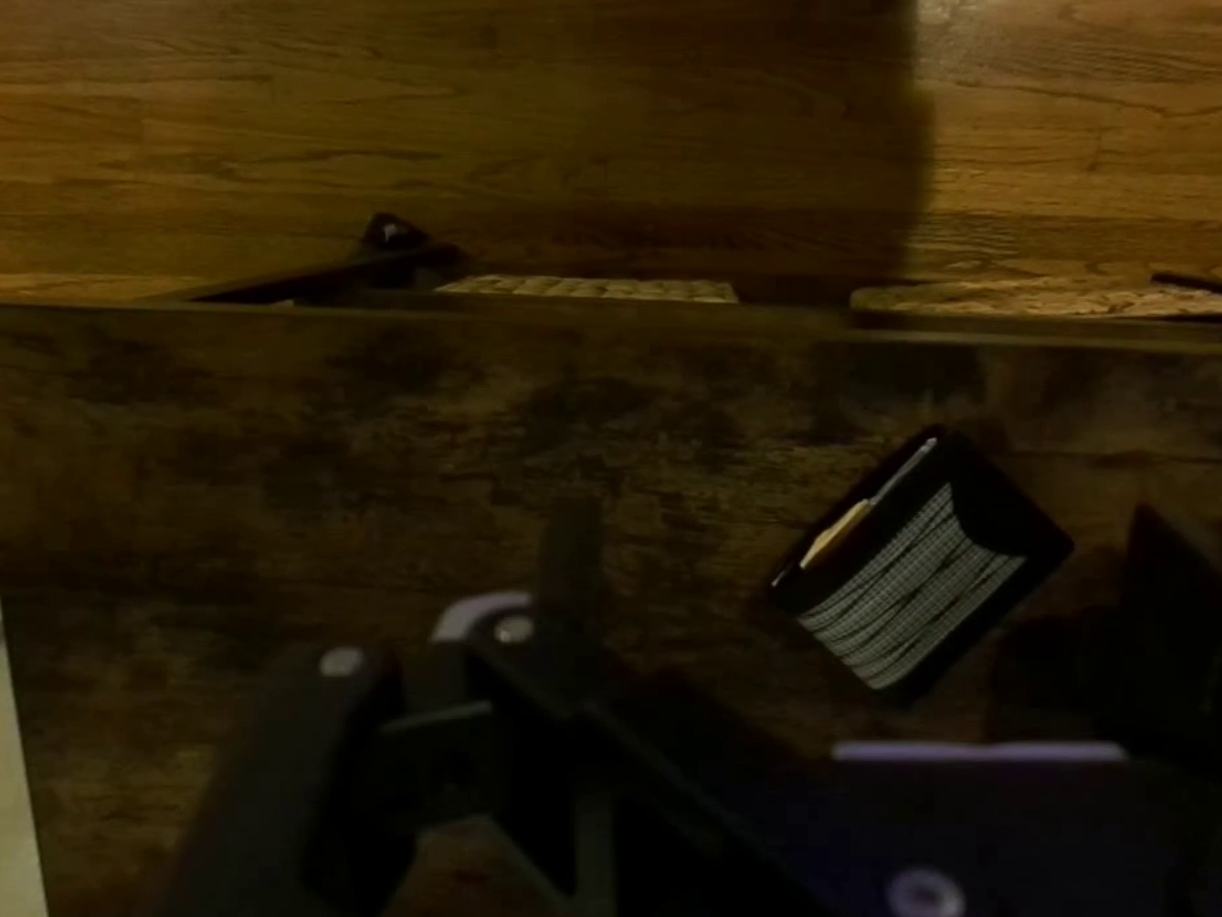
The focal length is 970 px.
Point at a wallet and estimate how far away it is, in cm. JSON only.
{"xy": [923, 570], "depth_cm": 43.4}
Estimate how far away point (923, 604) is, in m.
0.440
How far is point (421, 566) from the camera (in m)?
0.466
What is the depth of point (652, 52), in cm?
112.3
